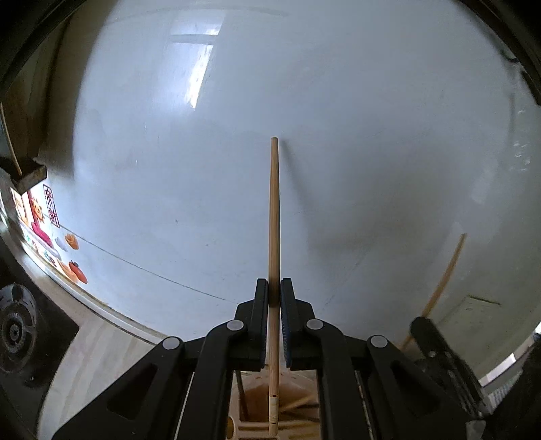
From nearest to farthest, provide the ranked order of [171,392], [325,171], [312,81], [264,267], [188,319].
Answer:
[171,392] → [312,81] → [325,171] → [264,267] → [188,319]

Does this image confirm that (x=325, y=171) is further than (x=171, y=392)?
Yes

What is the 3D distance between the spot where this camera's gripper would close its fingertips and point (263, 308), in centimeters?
4.0

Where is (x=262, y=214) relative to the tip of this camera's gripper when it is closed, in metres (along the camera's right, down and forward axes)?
(-0.007, -0.046, 0.041)

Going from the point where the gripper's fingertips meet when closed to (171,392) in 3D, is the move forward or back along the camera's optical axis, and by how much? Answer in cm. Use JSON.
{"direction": "back", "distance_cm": 8.3}

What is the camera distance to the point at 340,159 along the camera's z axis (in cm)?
14.2

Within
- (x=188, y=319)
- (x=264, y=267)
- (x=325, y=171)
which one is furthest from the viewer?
(x=188, y=319)

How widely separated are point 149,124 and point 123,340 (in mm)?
406

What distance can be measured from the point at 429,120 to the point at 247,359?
0.20m

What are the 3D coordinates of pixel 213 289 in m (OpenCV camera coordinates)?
(-0.068, 0.071, 0.227)

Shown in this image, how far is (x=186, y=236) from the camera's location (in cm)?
19.0

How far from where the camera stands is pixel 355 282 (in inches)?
8.08

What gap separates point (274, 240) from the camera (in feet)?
0.41

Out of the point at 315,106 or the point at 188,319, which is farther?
the point at 188,319

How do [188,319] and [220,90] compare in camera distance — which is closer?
[220,90]

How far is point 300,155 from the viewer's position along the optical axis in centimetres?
14.4

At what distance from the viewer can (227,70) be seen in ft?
0.37

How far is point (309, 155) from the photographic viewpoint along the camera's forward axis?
143 mm

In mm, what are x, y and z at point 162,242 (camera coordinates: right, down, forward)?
(-115, 16, 197)

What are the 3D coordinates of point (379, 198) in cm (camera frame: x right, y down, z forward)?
(8.8, -2.4, 15.5)

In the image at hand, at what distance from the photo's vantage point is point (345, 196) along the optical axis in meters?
0.16

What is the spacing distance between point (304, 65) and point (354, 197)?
107mm

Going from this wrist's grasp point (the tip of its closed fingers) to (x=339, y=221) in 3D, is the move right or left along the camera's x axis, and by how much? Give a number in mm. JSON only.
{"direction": "right", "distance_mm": 57}

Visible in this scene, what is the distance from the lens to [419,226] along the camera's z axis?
0.17 meters

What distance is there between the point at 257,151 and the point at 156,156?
0.286ft

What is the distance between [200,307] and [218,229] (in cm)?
13.1
